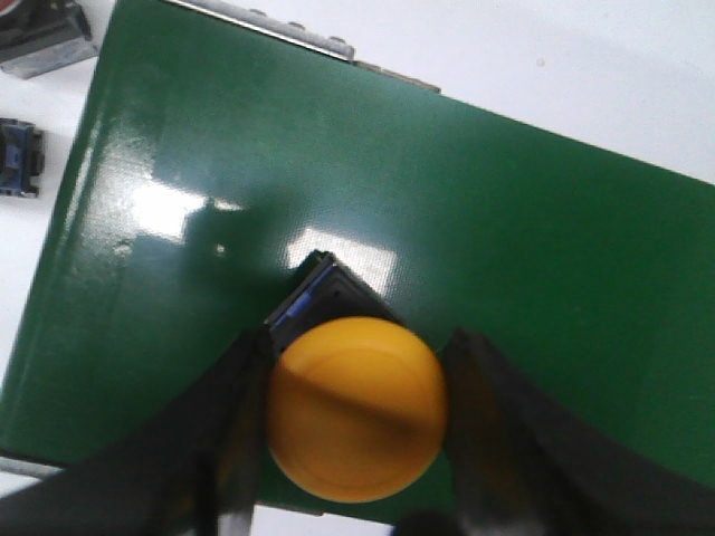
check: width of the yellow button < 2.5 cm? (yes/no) No.
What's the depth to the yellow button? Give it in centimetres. 11.8
